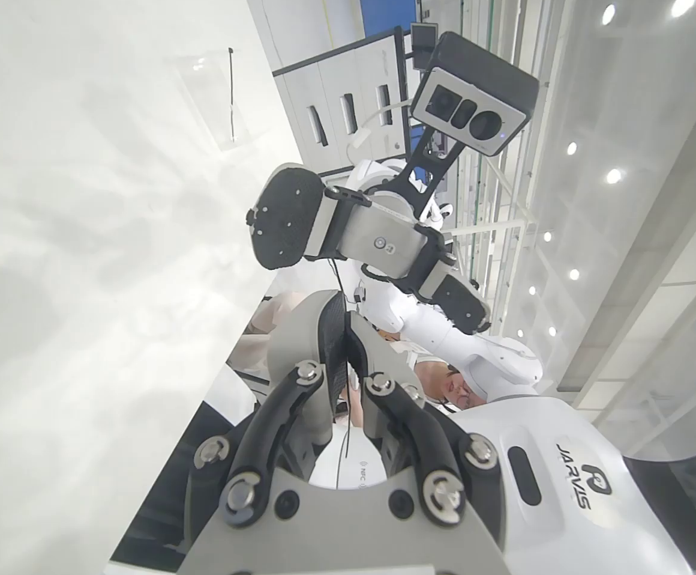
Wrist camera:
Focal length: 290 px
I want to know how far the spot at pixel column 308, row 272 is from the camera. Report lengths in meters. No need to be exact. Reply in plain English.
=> Relative to the camera, the spot at pixel column 308, row 272 sits at a depth of 1.92 meters.
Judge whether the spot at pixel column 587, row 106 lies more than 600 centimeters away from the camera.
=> no
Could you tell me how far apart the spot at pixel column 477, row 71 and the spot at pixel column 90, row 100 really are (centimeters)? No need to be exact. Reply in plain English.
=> The vector from the spot at pixel column 477, row 71 to the spot at pixel column 90, row 100 has a length of 30 centimeters.
